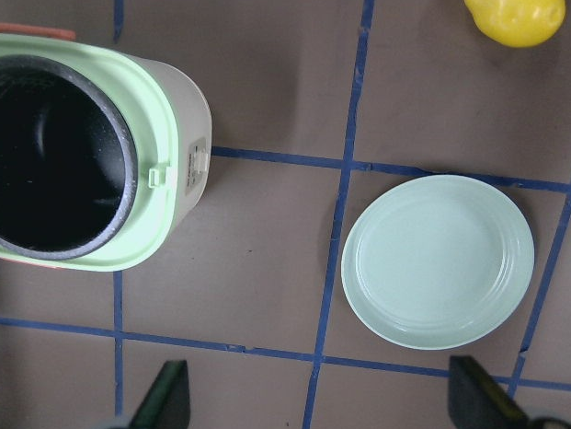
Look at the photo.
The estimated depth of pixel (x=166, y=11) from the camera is 41.5cm.
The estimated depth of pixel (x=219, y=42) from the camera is 42.0cm.
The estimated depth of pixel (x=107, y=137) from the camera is 38.5cm.
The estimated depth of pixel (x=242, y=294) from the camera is 50.0cm.
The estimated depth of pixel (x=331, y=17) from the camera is 40.8cm.
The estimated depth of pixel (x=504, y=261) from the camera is 45.8cm.
